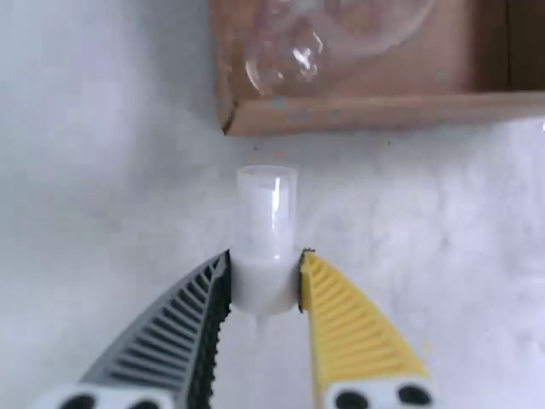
<question>Please tell me the depth of the surface at 146,356 as seen from the camera. Use cm. Answer in JSON.</question>
<answer>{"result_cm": 8.7}</answer>
<question>Please tell me the depth of the surface at 119,169 as seen from the camera. Use cm. Answer in JSON.</question>
<answer>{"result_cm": 17.4}</answer>
<question>Please tell me the depth of the surface at 372,250 as seen from the camera. Use cm. Answer in JSON.</question>
<answer>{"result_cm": 19.6}</answer>
<question>Please tell me the depth of the surface at 179,71 as seen from the camera. Use cm. Answer in JSON.</question>
<answer>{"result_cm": 17.7}</answer>
<question>Please tell me the depth of the surface at 351,175 as seen from the camera. Use cm. Answer in JSON.</question>
<answer>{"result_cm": 19.2}</answer>
